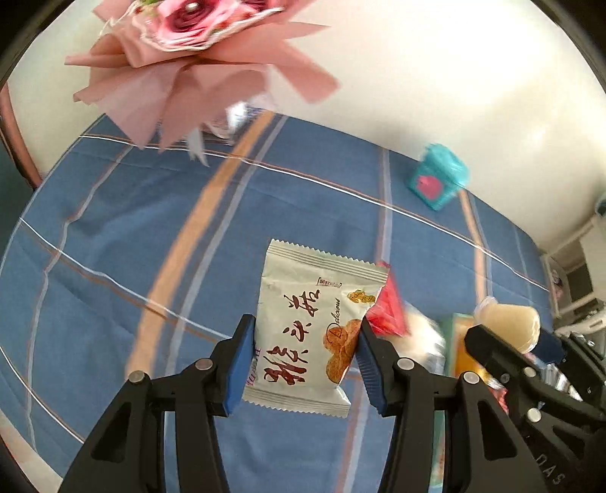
Say the depth of pixel (256, 392). Measure in cm. No need to be exact. Leave out the unit. -> 10
what depth is the blue plaid tablecloth at (114, 235) at
Measure in cm. No need to be exact. Leave out the unit. -> 21
So how far away from us is pixel (372, 359) in this picture, in cm? No need to be exact. Leave out the unit. -> 8
